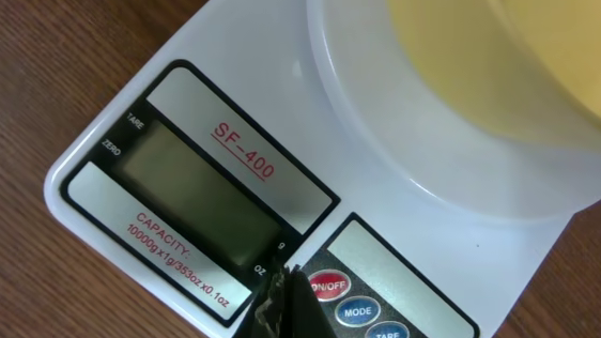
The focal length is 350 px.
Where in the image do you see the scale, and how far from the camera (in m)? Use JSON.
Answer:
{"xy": [261, 37], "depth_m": 0.109}

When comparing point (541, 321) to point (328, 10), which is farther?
point (541, 321)

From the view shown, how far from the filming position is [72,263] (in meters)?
0.115

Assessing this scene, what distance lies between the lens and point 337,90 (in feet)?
0.342

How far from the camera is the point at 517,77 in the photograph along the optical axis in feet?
0.226

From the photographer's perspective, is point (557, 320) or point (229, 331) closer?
point (229, 331)

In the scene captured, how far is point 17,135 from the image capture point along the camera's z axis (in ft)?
0.367

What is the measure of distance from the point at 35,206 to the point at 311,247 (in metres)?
0.093

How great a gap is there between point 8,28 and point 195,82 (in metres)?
0.068

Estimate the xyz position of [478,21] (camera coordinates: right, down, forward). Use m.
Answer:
(0.034, -0.028, 0.066)

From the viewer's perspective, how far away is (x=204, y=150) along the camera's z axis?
107 mm

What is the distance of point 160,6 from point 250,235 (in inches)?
3.48

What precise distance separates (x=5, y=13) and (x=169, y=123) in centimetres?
7.0

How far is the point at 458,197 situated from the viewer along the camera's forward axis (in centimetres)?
11.2

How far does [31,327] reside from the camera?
0.367 feet

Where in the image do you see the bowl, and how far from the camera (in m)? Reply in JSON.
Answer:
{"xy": [486, 48], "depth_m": 0.070}

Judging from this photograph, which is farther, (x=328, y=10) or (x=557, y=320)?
(x=557, y=320)

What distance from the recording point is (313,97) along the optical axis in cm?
11.2

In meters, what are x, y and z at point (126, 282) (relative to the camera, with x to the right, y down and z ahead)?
(-0.060, 0.039, 0.119)
